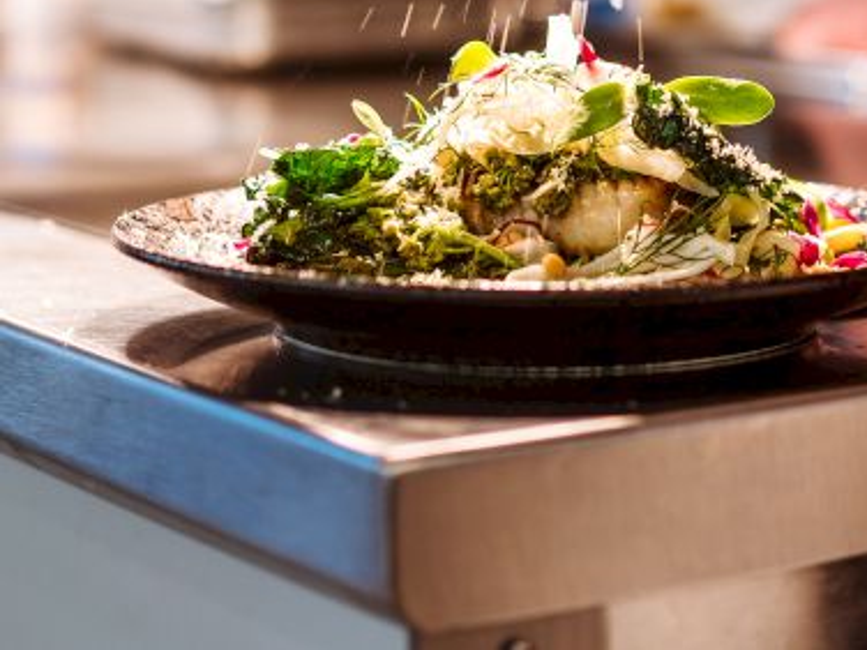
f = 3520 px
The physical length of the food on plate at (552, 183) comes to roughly 19 cm.
